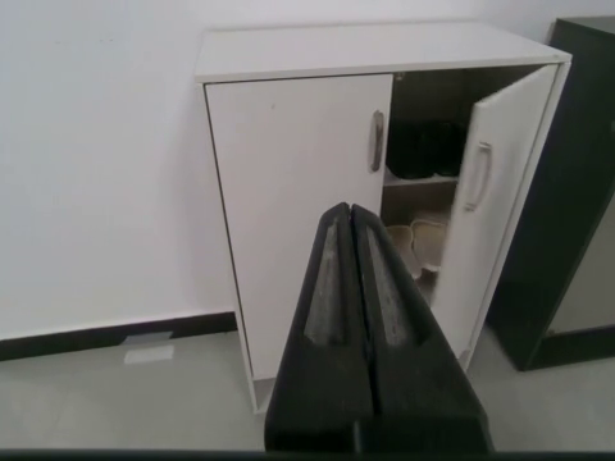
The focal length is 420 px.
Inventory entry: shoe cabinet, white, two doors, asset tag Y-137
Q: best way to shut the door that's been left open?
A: Push it gently by its outer face
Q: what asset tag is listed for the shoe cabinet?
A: The shoe cabinet's asset tag is Y-137.
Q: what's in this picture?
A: A black gripper points toward a white two-door cabinet with its right door open and shoes on the shelves inside, against a white wall.
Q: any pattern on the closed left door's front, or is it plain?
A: It's plain white with no obvious pattern.
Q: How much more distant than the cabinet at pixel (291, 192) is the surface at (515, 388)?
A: 366 mm
